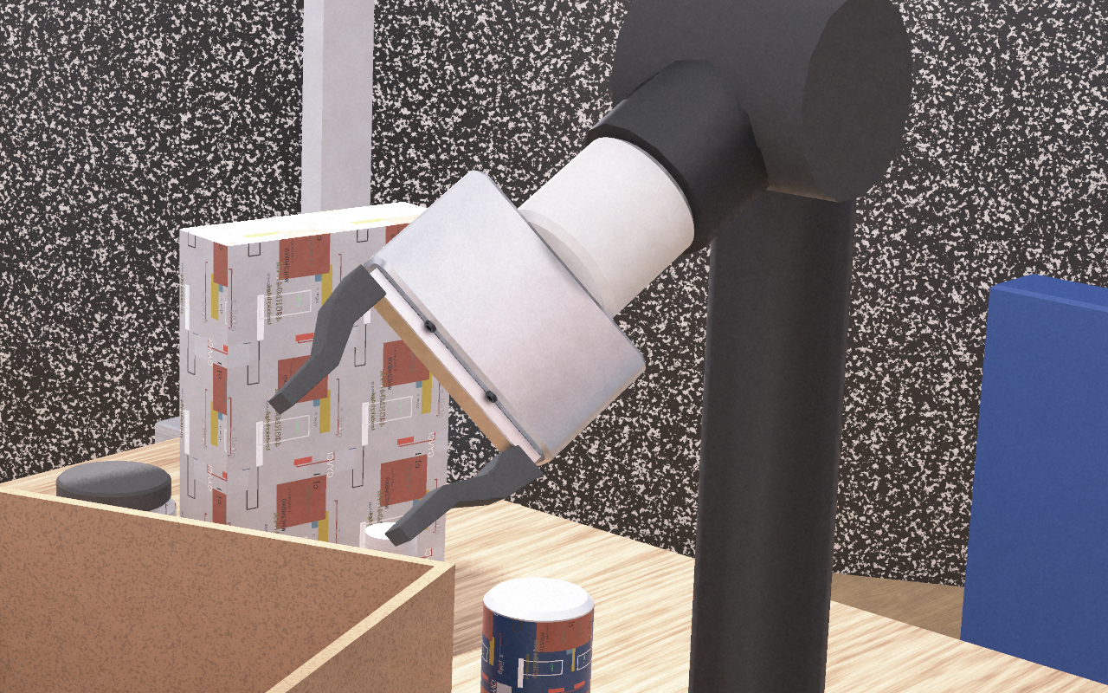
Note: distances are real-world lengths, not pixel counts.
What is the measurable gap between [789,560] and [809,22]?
28.1 centimetres

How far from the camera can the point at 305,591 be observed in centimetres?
139.6

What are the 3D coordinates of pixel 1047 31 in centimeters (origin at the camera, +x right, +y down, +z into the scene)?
(82.2, -52.4, 409.2)

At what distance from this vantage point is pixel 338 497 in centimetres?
159.0

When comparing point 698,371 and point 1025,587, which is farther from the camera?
point 698,371

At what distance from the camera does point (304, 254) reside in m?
1.530

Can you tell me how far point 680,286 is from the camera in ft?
14.197

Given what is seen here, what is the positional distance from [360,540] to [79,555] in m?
0.223

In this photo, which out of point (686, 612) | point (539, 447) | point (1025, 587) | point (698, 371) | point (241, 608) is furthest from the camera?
point (698, 371)

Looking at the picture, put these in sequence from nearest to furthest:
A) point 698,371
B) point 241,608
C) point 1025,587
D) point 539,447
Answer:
point 539,447, point 241,608, point 1025,587, point 698,371

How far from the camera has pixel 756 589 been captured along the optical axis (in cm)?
110.5

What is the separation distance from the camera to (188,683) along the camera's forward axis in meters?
1.439

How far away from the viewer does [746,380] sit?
1.083m

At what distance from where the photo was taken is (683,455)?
440.1 cm

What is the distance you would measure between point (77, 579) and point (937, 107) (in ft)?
9.561

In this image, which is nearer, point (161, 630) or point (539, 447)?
point (539, 447)

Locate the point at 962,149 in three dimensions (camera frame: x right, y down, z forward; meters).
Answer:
(0.692, -0.334, 4.168)

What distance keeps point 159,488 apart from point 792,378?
630 millimetres

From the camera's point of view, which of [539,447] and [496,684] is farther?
[496,684]

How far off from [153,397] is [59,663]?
315.3cm

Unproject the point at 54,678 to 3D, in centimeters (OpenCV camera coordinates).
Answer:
(-30.0, 19.9, 147.4)

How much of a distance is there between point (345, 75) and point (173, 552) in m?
2.942

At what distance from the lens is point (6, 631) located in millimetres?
1479
